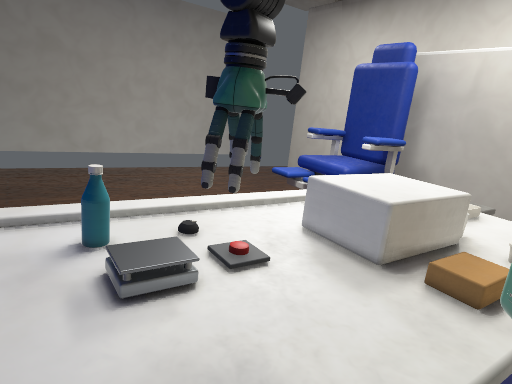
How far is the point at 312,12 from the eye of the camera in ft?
20.453

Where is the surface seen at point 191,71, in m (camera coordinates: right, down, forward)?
(-1.364, -2.547, 7.226)

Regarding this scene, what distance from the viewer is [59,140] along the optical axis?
619.8 centimetres

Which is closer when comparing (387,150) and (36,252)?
(36,252)

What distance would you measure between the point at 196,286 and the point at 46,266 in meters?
0.325

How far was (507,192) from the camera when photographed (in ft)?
9.981

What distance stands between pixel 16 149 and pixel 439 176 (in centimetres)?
647.5

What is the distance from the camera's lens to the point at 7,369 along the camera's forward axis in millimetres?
461

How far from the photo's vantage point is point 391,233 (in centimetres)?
90.4

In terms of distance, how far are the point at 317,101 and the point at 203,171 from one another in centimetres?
613.6

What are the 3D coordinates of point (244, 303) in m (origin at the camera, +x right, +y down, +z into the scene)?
(-0.023, 0.221, 0.677)

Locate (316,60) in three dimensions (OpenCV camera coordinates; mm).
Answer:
(1099, -2389, 6211)

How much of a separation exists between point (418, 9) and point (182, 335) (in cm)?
539.7

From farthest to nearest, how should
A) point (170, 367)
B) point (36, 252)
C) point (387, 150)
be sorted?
point (387, 150) → point (36, 252) → point (170, 367)

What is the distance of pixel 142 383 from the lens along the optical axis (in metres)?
0.464

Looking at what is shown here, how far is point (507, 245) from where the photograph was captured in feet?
3.988

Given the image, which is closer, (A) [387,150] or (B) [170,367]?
(B) [170,367]

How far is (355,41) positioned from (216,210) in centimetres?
522.6

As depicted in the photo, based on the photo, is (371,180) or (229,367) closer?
(229,367)

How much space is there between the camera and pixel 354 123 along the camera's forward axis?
150.09 inches

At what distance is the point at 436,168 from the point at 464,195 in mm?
2741

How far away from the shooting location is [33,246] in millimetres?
810

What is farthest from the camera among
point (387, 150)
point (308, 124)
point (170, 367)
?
point (308, 124)
